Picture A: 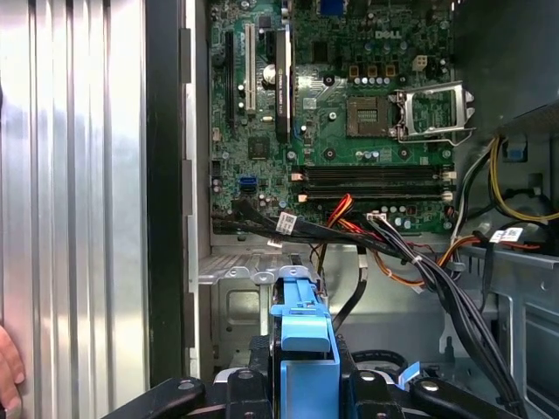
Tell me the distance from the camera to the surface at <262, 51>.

Approx. 34.6 cm.

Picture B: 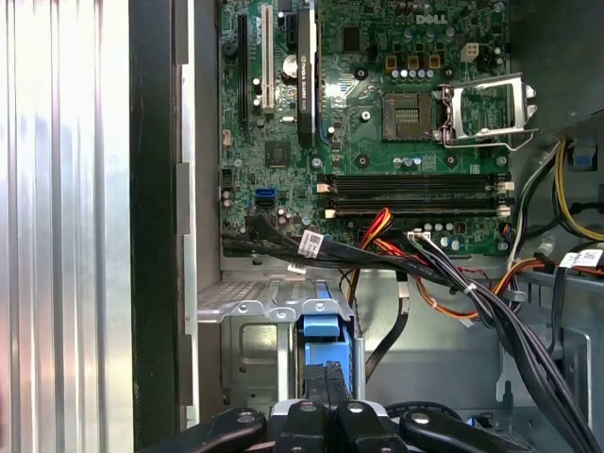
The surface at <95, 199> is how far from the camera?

Approx. 33.4 cm.

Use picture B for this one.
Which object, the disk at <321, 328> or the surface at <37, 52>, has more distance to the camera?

The surface at <37, 52>.

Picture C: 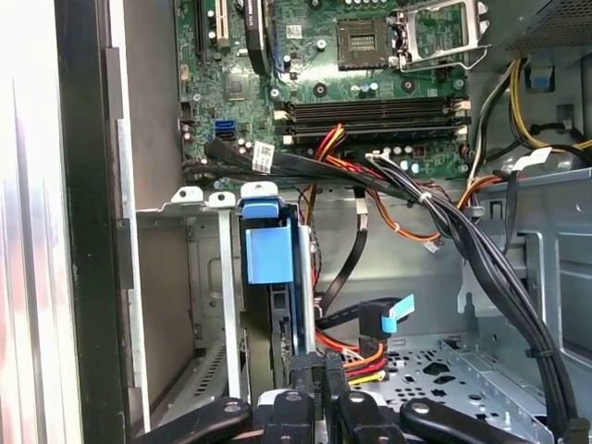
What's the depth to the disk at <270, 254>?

Approx. 17.3 cm.

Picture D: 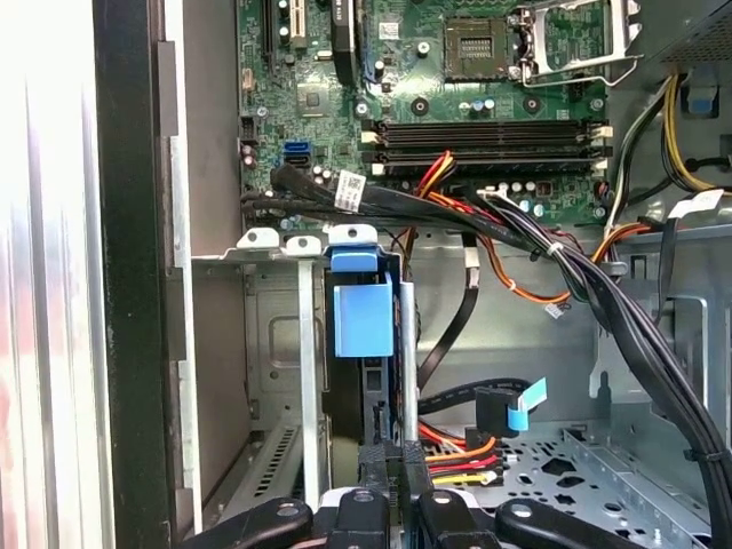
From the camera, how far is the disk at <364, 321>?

Approx. 16.4 cm.

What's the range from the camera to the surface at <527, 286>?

Approx. 31.7 cm.

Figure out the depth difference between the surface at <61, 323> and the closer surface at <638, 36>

Approx. 5.1 cm.

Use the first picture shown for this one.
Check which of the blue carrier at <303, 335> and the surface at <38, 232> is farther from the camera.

The surface at <38, 232>.

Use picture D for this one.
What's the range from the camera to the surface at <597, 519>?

Approx. 21.5 cm.

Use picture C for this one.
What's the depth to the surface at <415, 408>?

Approx. 10.4 cm.

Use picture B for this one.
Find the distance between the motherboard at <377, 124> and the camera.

Approx. 31.7 cm.

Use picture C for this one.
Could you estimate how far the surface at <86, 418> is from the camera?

Approx. 15.7 cm.

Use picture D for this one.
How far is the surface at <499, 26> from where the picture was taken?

Approx. 29.8 cm.

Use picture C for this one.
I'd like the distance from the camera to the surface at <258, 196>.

Approx. 17.2 cm.

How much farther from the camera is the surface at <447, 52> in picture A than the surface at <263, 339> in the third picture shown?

17.0 cm.

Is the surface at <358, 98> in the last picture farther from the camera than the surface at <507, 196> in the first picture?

No.

